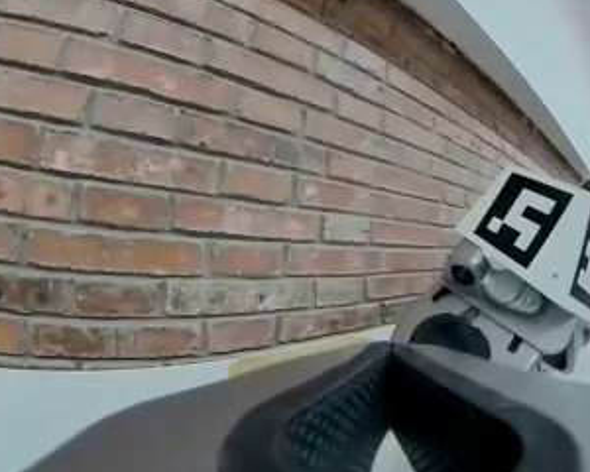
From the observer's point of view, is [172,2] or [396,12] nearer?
[172,2]

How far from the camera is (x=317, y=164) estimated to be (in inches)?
20.59

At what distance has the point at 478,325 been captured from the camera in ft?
0.55

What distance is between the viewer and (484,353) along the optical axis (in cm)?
16.5

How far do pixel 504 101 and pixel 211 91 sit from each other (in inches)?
40.64

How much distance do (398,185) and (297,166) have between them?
0.25 metres

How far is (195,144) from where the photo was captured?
0.43m

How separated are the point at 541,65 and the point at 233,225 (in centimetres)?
119.5

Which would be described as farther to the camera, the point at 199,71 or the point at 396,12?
the point at 396,12

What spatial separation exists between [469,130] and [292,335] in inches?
29.38

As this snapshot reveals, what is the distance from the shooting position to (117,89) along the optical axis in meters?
0.37

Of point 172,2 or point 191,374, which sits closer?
point 191,374

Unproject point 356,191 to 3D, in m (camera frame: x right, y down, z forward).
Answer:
(0.119, -0.087, 0.571)

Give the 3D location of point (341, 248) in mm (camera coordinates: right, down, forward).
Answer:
(87, 25, 571)

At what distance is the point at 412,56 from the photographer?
60.1 centimetres

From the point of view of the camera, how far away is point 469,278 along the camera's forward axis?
17.1 centimetres

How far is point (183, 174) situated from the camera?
1.396 ft
